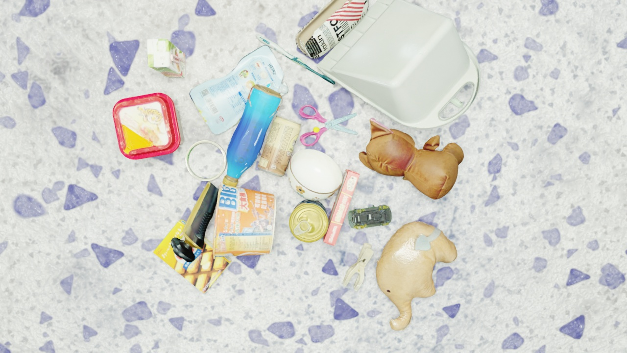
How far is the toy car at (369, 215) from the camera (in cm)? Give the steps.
Edges: (348, 220), (391, 214)
Real span: about 9.2 cm
Span in pixels = sqrt((391 - 348)^2 + (220 - 214)^2) = 43 px
Focal length: about 450 px
Depth = focal length * real span / span in pixels = 450 * 9.2 / 43 = 96.3 cm
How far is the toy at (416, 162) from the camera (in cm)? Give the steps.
Edges: (370, 138), (457, 177)
Real span: about 18.9 cm
Span in pixels = sqrt((457 - 370)^2 + (177 - 138)^2) = 95 px
Depth = focal length * real span / span in pixels = 450 * 18.9 / 95 = 89.5 cm
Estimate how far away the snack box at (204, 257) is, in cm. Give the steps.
Edges: (166, 234), (218, 277)
Real span: about 14.2 cm
Span in pixels = sqrt((218 - 166)^2 + (277 - 234)^2) = 67 px
Depth = focal length * real span / span in pixels = 450 * 14.2 / 67 = 95.4 cm
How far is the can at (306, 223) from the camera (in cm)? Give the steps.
Edges: (308, 199), (308, 242)
Real span: about 8.6 cm
Span in pixels = 242 - 199 = 43 px
Depth = focal length * real span / span in pixels = 450 * 8.6 / 43 = 90.0 cm
